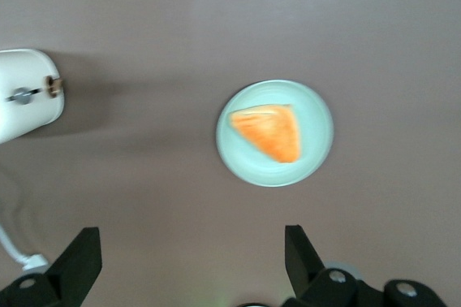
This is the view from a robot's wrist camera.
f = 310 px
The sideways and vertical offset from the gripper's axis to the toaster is 10.9 inches left and 1.7 inches up.
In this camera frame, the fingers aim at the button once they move up.
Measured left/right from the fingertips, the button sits 10.1 inches left.
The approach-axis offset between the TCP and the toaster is 10.5 inches.
